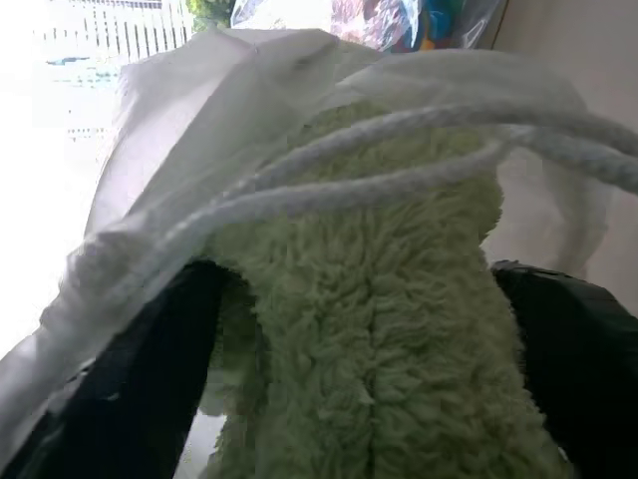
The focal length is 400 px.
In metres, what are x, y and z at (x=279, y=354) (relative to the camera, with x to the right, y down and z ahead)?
(-0.006, 0.019, 0.066)

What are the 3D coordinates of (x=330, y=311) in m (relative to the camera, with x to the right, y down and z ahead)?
(0.003, 0.012, 0.063)

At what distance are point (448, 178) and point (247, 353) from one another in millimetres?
57

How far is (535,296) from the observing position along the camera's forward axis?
0.075 metres

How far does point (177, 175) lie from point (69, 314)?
0.038 m

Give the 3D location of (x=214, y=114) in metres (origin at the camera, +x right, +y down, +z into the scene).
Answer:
(-0.025, -0.032, 0.099)

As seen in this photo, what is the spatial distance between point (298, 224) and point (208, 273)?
2.3 cm

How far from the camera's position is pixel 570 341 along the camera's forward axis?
0.222ft

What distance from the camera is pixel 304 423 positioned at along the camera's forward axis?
0.061m

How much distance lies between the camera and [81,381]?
0.060m

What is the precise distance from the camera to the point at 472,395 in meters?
0.058

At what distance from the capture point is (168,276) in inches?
2.99

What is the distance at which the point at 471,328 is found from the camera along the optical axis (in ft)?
0.202

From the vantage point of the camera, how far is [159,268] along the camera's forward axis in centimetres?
7.6

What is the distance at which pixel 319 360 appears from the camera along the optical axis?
6.2 centimetres

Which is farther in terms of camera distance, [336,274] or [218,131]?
[218,131]

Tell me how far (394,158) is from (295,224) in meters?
0.021

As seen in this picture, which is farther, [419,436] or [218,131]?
[218,131]

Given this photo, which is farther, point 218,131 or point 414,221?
point 218,131

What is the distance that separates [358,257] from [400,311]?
0.035 ft

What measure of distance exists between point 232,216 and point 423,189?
0.034 metres
